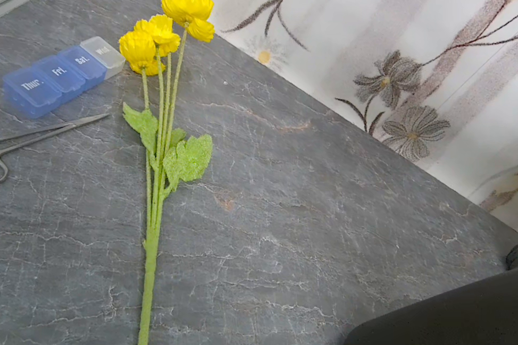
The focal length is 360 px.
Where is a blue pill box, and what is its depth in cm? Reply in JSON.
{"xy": [67, 73], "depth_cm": 32.8}
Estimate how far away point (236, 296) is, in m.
0.305
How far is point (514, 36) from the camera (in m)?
0.503
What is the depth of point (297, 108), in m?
0.525
